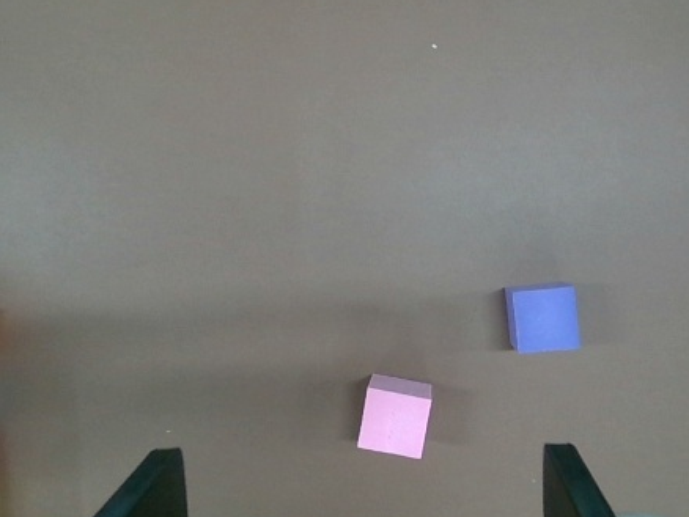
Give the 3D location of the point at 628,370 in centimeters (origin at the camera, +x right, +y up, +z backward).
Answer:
(29.7, -11.7, -61.4)

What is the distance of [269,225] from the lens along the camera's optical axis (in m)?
0.657

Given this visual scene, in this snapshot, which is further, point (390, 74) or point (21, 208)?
point (21, 208)

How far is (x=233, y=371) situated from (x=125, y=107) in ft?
1.007

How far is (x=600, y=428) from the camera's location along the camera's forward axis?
2.034 feet

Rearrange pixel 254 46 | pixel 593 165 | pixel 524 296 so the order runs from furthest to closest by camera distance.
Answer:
pixel 254 46 → pixel 593 165 → pixel 524 296

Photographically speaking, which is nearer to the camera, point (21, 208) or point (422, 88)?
point (422, 88)

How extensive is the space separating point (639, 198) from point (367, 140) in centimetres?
29.1

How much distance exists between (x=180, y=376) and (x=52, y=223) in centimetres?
21.6

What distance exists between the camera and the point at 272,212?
65.6cm

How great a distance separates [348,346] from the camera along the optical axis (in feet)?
2.137

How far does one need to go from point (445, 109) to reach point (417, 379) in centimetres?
28.6

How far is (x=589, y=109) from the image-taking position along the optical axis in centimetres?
60.7

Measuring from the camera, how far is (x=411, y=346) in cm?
64.3

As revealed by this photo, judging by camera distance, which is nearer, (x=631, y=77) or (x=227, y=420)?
(x=631, y=77)

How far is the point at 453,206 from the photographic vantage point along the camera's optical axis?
0.631 metres

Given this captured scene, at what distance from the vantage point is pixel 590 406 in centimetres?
62.0

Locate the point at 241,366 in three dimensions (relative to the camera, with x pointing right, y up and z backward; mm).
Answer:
(-108, -115, -667)

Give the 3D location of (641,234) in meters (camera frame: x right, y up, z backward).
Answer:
(0.309, 0.024, -0.606)

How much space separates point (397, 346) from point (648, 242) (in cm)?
28.5

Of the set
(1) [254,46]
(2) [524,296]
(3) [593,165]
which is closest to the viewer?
(2) [524,296]

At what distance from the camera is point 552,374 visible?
0.624m

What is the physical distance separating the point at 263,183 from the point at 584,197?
338mm
